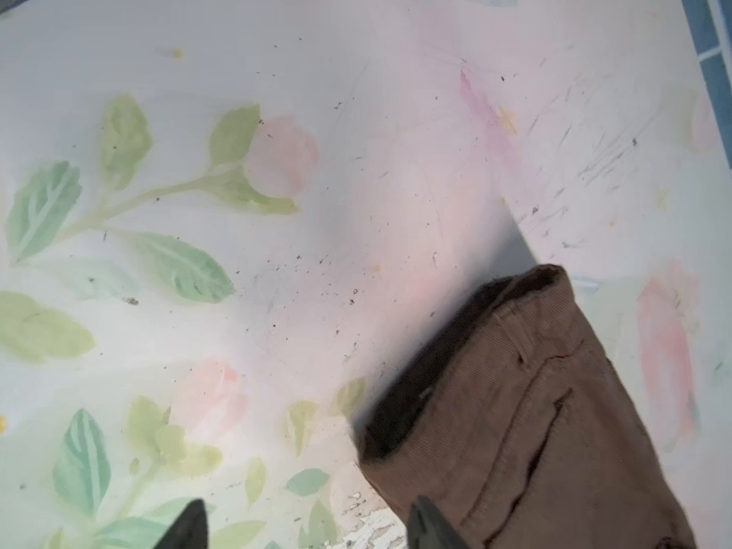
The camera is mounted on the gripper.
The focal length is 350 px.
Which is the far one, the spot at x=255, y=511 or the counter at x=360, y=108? counter at x=360, y=108
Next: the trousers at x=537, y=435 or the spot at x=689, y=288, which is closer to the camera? trousers at x=537, y=435
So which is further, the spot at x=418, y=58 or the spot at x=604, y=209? spot at x=604, y=209
